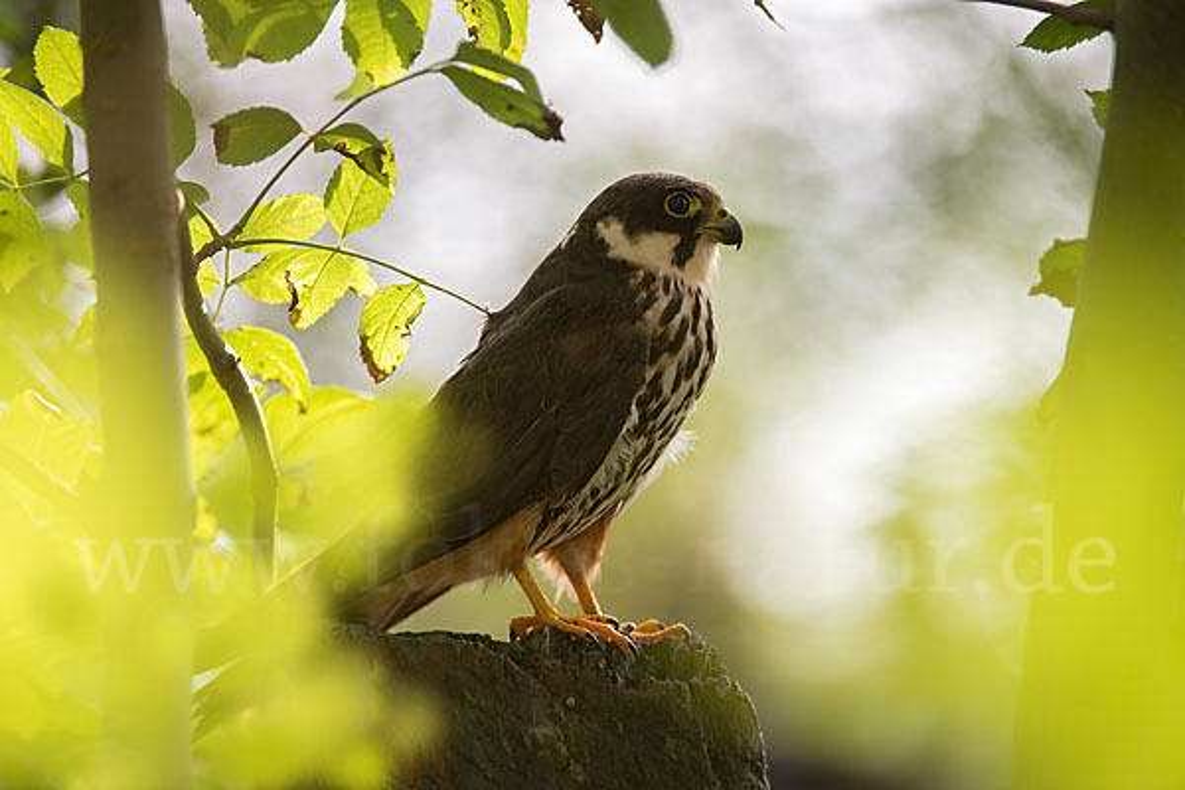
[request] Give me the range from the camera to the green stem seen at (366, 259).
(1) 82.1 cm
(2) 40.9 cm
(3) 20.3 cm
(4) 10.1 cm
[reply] 1
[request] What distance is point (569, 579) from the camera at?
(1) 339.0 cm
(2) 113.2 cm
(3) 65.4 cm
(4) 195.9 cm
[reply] 2
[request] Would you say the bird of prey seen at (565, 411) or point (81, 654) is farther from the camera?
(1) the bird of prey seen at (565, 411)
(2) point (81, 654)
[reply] 1
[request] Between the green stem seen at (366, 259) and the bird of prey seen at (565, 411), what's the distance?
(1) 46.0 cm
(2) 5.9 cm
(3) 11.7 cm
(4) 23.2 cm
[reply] 4
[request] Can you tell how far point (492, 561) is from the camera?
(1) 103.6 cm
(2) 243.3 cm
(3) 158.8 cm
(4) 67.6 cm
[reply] 1
